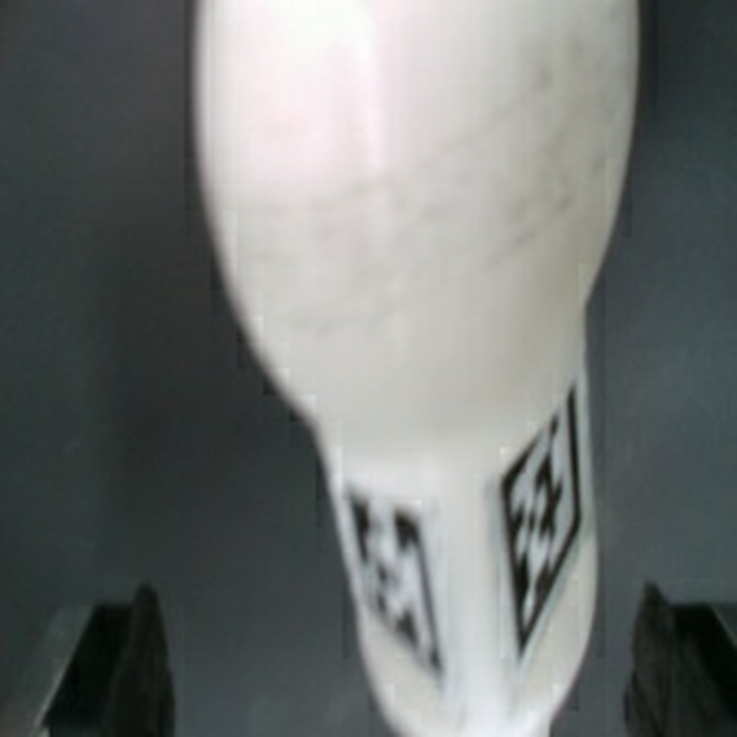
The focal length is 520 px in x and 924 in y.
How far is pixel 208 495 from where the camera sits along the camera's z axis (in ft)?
0.42

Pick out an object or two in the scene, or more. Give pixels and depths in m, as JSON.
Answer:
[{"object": "bulb", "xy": [412, 297], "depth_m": 0.060}]

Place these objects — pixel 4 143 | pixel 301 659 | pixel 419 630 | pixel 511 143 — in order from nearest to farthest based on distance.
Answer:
pixel 511 143
pixel 419 630
pixel 4 143
pixel 301 659

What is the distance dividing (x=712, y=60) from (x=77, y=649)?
0.425ft

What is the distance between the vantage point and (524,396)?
7.1 centimetres

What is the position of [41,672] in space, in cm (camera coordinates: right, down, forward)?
(-4.4, 2.3, 6.9)

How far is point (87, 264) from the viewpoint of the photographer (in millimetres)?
117

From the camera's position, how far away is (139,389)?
0.401ft

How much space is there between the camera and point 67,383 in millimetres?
122

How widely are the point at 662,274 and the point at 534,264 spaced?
71mm

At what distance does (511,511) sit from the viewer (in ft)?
0.25

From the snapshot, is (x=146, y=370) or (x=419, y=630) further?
(x=146, y=370)

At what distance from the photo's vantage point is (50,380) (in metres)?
0.12

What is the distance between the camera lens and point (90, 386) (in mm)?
122

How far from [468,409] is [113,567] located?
10.5 cm

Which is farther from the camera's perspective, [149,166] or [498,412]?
[149,166]

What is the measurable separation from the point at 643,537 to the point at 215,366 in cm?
10.6

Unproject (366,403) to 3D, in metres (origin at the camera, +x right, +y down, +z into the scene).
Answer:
(-0.001, 0.003, 0.066)
